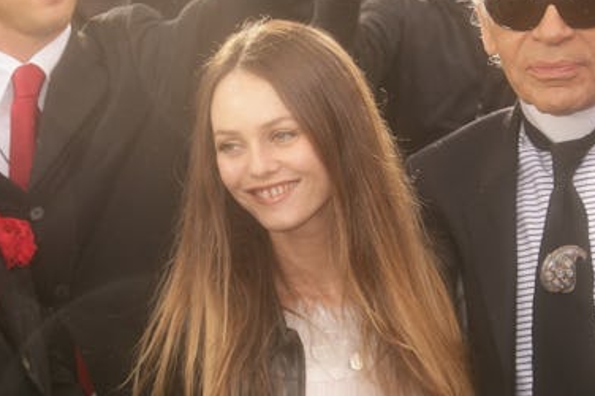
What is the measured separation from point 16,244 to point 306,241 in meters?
0.62

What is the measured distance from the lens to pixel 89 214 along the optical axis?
279 centimetres

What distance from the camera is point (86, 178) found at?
2.77m

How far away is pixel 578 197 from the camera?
82.1 inches

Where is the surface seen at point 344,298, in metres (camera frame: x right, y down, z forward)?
(0.10, 0.22, 2.41)

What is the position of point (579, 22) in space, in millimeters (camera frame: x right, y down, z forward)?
(544, -337, 2151)

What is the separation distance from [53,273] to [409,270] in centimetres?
90

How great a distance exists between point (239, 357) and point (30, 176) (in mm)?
801

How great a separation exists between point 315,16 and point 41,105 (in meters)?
0.78

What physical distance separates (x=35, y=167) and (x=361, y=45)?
48.9 inches

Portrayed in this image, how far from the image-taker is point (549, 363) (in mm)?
2041

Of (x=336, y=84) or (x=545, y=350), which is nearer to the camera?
(x=545, y=350)

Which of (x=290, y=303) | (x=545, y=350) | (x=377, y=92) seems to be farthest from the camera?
(x=377, y=92)

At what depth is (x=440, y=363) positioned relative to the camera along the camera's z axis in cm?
229

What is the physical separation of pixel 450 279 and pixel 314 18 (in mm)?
1036

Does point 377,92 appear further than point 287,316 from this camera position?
Yes

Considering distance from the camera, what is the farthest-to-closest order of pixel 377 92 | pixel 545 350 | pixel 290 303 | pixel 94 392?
pixel 377 92
pixel 94 392
pixel 290 303
pixel 545 350

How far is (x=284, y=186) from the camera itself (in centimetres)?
236

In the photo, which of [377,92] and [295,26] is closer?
[295,26]

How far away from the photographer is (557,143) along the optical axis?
2.16 metres

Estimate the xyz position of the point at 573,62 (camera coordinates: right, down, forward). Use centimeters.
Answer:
(53, -26, 215)

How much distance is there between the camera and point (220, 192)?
247 centimetres

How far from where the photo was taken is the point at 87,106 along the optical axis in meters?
2.80
